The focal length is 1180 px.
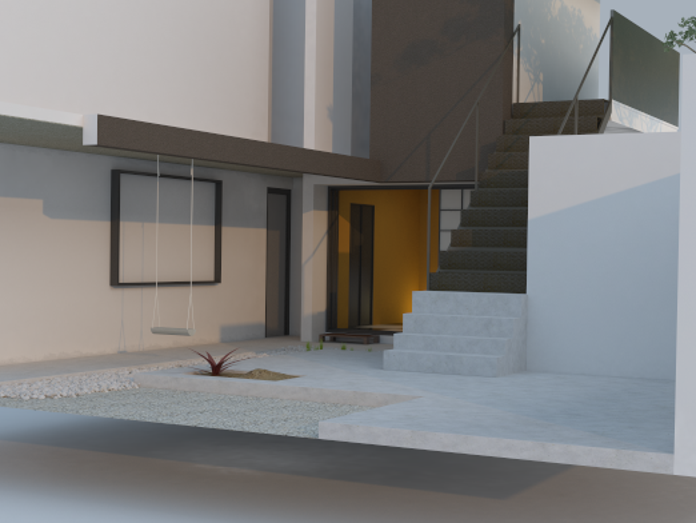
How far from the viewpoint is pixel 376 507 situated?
8584 mm

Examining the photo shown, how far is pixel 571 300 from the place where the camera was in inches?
434

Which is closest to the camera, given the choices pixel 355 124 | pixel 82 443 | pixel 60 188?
pixel 82 443

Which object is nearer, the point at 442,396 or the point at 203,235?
the point at 442,396

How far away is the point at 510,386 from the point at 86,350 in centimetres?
509

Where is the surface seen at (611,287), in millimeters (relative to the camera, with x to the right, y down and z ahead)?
(2444, 241, 10842)

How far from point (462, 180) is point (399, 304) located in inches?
153

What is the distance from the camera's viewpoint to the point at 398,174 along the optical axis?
1432 cm

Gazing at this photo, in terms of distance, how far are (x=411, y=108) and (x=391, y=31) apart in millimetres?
994

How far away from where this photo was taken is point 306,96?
603 inches

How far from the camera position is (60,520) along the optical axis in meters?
8.08

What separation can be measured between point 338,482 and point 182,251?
17.7 ft

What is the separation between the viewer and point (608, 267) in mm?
10850

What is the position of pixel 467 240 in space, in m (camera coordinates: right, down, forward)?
(1.25, -0.22, 12.30)

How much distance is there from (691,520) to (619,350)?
2.75m

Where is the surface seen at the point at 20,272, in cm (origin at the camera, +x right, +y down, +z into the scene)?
(-328, 11, 1194)

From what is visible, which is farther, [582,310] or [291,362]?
[291,362]

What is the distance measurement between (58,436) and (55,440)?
247 mm

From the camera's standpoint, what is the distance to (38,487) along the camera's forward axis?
9195 millimetres

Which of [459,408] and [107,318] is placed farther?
[107,318]

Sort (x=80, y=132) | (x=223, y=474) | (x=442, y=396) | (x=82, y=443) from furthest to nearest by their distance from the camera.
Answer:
(x=82, y=443) → (x=80, y=132) → (x=223, y=474) → (x=442, y=396)

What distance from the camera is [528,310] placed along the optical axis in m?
11.2

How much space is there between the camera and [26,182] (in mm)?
11983
